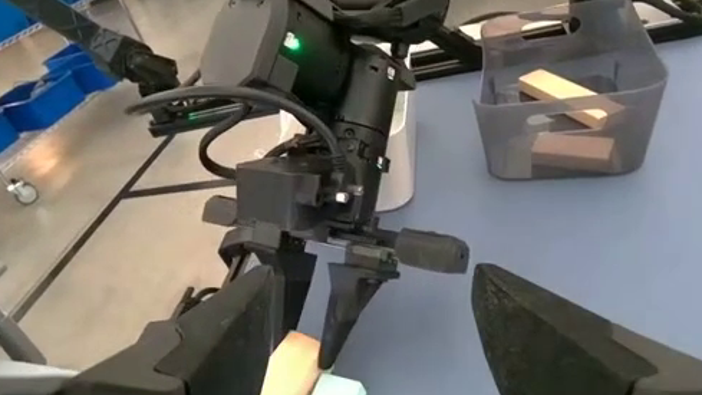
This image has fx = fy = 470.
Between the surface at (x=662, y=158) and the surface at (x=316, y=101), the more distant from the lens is the surface at (x=662, y=158).
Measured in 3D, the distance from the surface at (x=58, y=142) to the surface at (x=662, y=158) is 398.7 cm.
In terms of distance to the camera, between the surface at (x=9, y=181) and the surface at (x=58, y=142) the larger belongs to the surface at (x=58, y=142).
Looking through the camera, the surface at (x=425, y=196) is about 43.1 cm away.
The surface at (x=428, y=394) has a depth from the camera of 28.4 cm.
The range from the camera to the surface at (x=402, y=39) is 30.2 cm.
